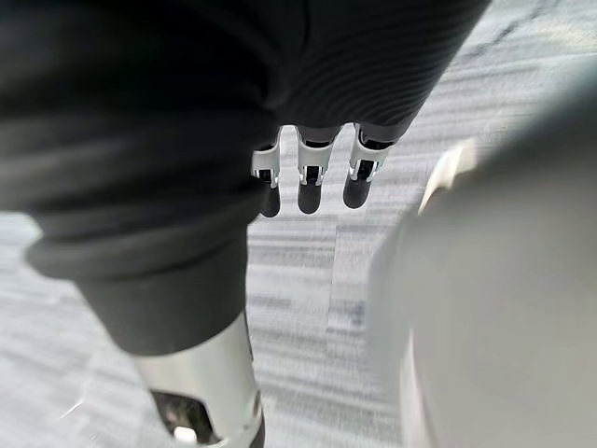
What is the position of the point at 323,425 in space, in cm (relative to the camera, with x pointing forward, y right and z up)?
(57.1, 6.3, -38.5)

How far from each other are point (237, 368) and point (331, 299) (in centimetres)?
55.7

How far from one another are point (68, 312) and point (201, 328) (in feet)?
3.774

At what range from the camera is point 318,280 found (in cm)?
63.5

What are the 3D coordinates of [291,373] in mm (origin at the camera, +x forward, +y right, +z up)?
(616, -1, -303)

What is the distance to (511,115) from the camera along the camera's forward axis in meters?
0.550

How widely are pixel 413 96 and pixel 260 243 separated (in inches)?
25.07

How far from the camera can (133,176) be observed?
0.047m

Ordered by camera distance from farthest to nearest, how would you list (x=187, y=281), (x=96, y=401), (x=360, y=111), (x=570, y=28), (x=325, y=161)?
(x=96, y=401) → (x=570, y=28) → (x=325, y=161) → (x=360, y=111) → (x=187, y=281)

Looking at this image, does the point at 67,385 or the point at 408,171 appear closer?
the point at 408,171

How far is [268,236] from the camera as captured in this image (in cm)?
70.4

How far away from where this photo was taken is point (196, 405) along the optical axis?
0.235ft

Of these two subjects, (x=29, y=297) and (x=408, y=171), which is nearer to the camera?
(x=408, y=171)

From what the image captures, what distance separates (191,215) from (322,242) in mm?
601

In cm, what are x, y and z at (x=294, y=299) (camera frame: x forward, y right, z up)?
(64.7, 0.5, -14.6)

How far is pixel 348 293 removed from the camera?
23.81 inches

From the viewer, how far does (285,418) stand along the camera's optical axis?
0.601m

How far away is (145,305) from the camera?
58 millimetres

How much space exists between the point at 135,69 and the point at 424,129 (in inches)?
26.65

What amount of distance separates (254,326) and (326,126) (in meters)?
0.638

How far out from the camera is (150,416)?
73.7 centimetres

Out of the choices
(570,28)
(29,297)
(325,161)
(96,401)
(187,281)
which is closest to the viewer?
(187,281)
